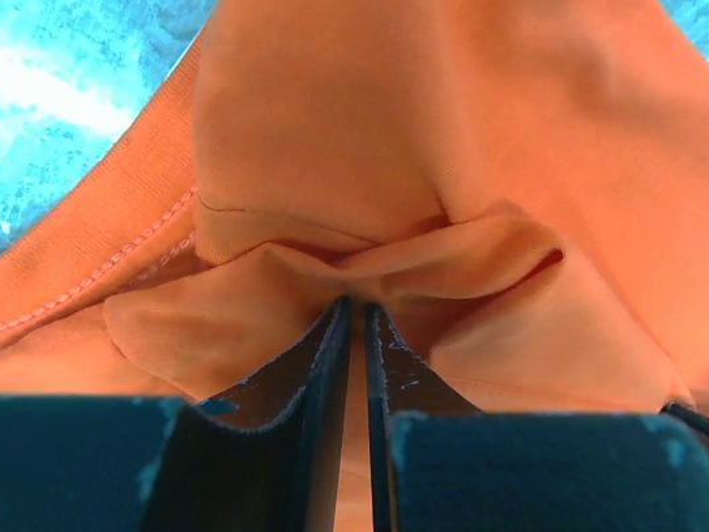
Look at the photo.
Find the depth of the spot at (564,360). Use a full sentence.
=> The camera depth at the spot at (564,360) is 15.9 centimetres.
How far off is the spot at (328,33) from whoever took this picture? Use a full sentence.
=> The estimated depth of the spot at (328,33) from the camera is 10.6 centimetres.
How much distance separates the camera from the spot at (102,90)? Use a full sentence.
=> From where the picture was taken, the spot at (102,90) is about 11.2 centimetres away.
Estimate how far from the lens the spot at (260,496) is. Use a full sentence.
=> By my estimate, the spot at (260,496) is 6.4 centimetres from the camera.
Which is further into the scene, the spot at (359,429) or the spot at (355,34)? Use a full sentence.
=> Depth comparison of the spot at (359,429) and the spot at (355,34): the farther is the spot at (359,429).
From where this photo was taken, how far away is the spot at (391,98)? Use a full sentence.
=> Measured from the camera, the spot at (391,98) is 11.5 centimetres away.
